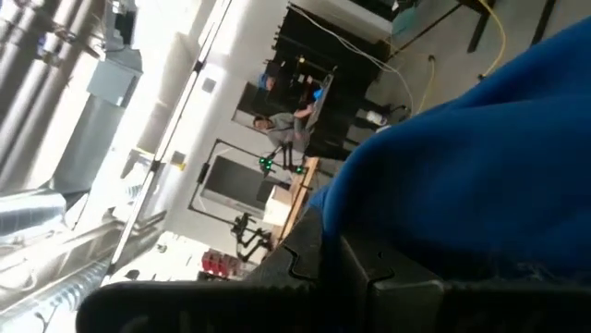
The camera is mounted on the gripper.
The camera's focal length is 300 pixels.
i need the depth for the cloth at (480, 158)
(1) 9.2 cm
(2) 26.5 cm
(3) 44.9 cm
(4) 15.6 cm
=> (1)
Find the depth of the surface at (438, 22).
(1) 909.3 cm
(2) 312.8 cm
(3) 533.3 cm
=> (2)
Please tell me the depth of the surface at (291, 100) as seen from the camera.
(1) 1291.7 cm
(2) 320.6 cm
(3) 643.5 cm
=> (2)
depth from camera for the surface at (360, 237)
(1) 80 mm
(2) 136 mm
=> (1)
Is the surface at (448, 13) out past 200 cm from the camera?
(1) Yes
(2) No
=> (1)
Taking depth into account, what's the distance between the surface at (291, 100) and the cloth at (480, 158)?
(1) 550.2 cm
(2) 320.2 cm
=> (2)
